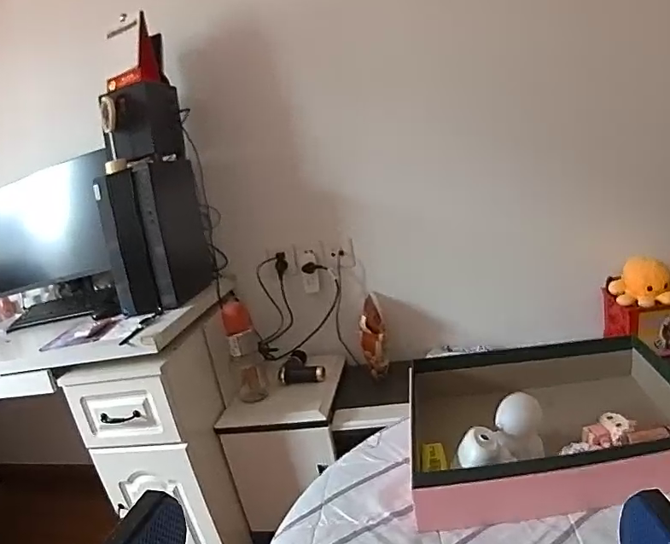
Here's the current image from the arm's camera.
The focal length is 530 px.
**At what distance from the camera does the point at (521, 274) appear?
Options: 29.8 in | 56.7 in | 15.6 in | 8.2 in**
56.7 in

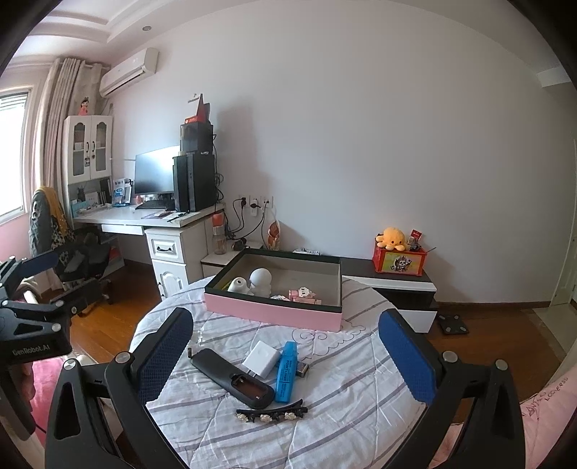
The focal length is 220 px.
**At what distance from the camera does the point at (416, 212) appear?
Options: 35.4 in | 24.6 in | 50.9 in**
50.9 in

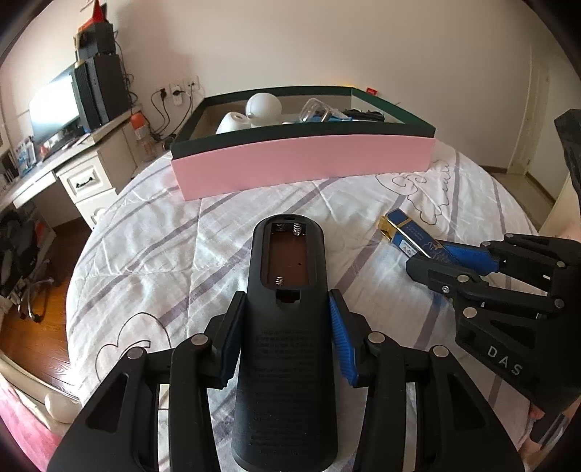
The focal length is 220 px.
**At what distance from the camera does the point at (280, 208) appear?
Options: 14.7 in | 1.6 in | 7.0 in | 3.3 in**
7.0 in

